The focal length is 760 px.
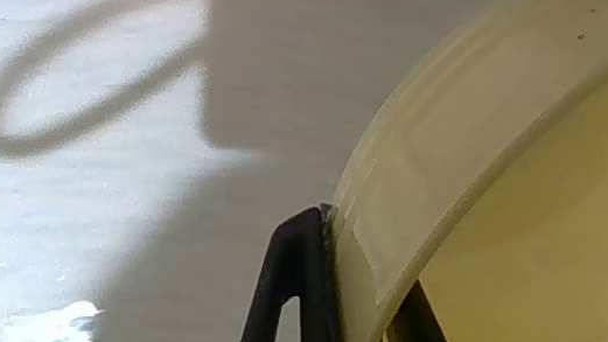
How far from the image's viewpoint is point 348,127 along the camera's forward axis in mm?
276

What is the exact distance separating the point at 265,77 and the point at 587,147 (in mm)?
135

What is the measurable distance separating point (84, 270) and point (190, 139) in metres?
0.059

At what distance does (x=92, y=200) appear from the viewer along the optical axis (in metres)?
0.262

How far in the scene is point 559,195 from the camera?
0.163m

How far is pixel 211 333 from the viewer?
273 mm

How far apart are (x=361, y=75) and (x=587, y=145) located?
125 mm

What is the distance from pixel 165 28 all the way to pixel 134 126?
3.4cm

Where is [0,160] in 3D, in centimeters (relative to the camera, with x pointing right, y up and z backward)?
(-10.1, 0.3, -25.1)

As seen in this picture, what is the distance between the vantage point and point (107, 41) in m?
0.259

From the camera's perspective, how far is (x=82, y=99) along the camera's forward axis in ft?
0.847

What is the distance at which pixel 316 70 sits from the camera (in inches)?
10.76

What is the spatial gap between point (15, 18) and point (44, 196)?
0.059 m

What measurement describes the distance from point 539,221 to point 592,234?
1.3 cm

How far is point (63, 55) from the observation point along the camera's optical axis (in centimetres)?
25.6

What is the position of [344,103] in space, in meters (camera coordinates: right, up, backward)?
(0.014, 0.023, -0.275)

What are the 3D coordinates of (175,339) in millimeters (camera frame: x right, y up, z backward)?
(-47, -62, -272)

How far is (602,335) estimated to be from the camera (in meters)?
0.172
